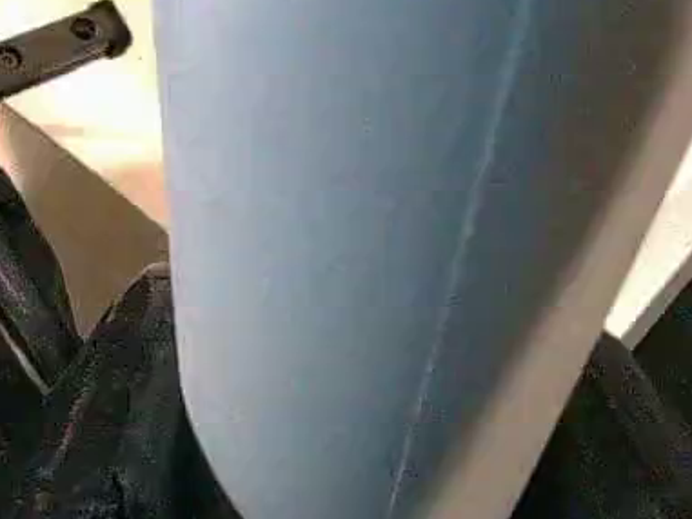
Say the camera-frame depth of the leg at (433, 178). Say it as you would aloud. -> Five centimetres.
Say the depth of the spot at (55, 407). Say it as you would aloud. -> Seven centimetres.
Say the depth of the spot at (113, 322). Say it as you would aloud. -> Eight centimetres.
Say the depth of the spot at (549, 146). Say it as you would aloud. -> Five centimetres.
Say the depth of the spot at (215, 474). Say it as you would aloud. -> Seven centimetres.
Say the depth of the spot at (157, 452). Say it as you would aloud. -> Seven centimetres.
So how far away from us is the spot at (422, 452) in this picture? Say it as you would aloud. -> Six centimetres.
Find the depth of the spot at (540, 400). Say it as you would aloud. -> Seven centimetres.
